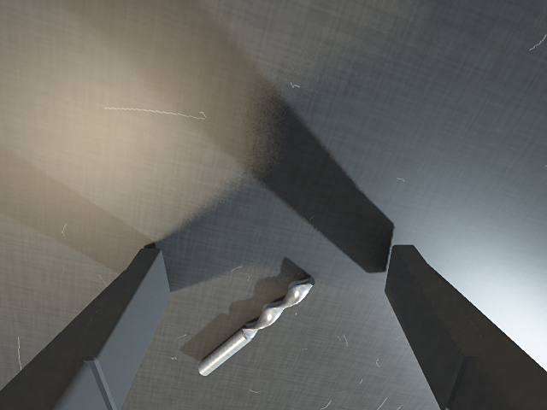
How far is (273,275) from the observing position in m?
0.10

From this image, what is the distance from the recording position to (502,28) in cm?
7.5

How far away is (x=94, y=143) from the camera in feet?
0.28

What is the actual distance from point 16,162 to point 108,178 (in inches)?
0.96

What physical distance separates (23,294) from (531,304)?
18.2 centimetres

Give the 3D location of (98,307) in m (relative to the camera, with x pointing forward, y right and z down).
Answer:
(0.075, -0.043, 0.025)

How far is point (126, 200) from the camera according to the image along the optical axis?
9.2 centimetres

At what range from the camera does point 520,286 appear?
0.363 ft

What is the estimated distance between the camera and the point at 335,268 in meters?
0.10

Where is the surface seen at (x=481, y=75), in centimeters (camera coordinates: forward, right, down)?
(7.9, 5.4, -3.3)

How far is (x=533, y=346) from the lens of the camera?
12.5 centimetres

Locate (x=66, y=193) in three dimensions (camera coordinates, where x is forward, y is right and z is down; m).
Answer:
(0.090, -0.060, -0.003)

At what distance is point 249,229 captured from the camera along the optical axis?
97mm

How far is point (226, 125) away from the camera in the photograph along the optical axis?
83 millimetres

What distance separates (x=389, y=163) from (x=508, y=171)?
0.04 meters
